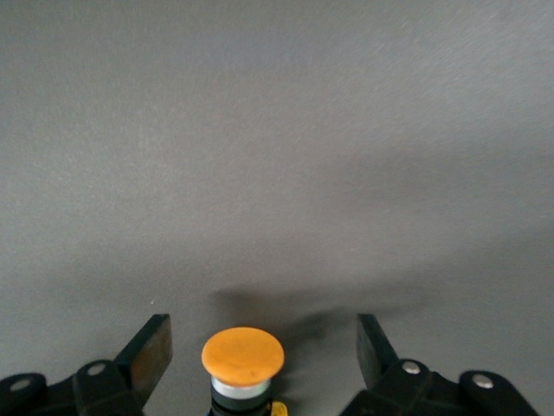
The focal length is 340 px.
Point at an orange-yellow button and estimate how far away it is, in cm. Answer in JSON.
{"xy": [243, 355], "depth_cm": 15.7}
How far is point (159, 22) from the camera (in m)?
0.160
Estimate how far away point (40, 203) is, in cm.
17.5
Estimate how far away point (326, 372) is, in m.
0.181
